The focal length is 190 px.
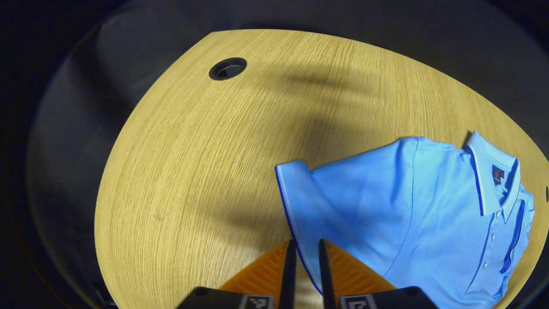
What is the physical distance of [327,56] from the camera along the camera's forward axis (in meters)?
0.223

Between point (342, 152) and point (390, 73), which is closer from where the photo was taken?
point (342, 152)

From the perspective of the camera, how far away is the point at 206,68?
246 mm

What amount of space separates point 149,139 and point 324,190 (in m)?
0.231

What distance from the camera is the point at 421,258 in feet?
0.368

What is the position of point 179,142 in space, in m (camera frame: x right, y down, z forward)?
(-0.113, -0.018, 0.199)

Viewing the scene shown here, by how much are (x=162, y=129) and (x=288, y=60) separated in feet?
0.635

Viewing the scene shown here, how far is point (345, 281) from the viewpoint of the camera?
0.237 ft

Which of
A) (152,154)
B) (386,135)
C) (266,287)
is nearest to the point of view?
(266,287)

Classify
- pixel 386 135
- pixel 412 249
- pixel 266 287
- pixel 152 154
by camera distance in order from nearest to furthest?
1. pixel 266 287
2. pixel 412 249
3. pixel 386 135
4. pixel 152 154

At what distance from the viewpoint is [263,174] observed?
0.170 m

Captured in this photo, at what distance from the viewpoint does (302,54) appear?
22.9 cm

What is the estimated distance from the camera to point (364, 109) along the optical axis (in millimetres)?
184

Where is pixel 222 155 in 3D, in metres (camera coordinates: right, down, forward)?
(-0.052, 0.000, 0.184)

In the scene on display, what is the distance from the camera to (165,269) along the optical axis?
0.478ft

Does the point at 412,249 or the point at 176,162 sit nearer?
the point at 412,249

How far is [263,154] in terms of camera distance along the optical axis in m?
0.178

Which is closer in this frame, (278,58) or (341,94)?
(341,94)

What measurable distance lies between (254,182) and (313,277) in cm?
11.0

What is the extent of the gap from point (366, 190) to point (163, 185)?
212 millimetres

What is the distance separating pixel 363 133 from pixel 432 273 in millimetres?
192

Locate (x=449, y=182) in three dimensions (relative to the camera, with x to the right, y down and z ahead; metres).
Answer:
(0.185, 0.028, 0.132)

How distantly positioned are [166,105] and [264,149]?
17.4 centimetres
